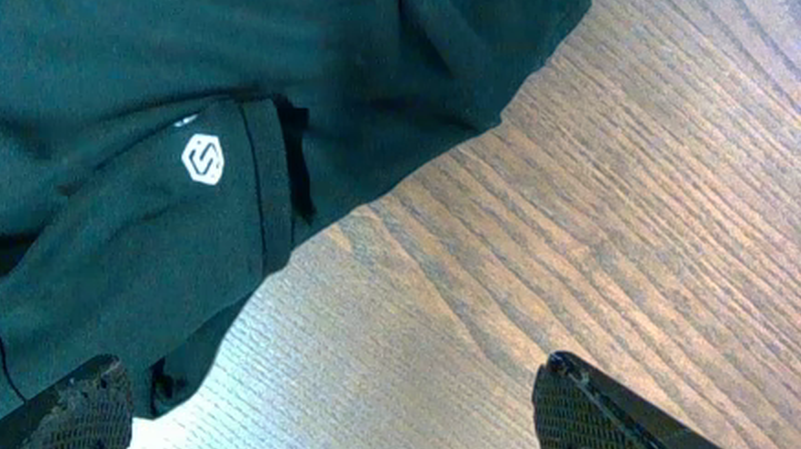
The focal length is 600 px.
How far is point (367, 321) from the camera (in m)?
0.268
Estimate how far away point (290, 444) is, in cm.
26.3
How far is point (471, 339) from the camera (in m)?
0.274
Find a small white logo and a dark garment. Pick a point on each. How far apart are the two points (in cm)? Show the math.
Small white logo: at (204, 158), depth: about 22.8 cm
Dark garment: at (24, 0), depth: about 24.9 cm
Gap across the image: about 10.5 cm
Depth gap = 24.9 - 22.8 = 2.1 cm
Distance = sqrt(gap across the image^2 + depth gap^2) = sqrt(10.5^2 + 2.1^2) = 10.7 cm
